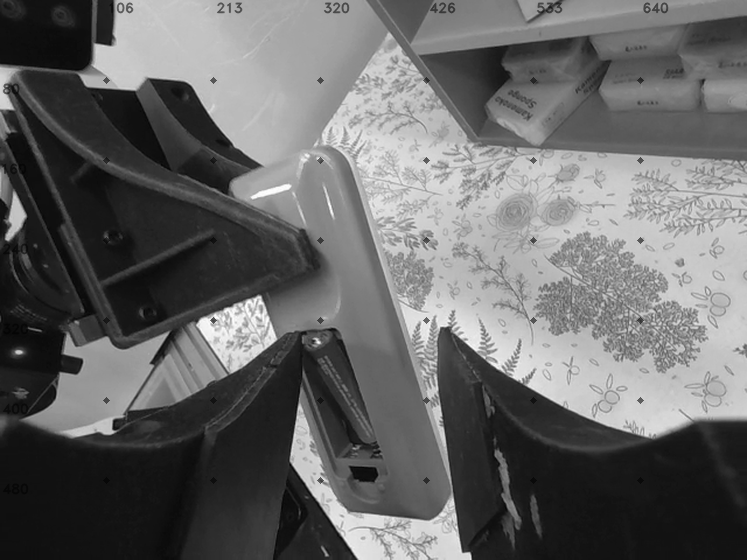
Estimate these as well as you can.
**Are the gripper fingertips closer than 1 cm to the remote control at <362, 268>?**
no

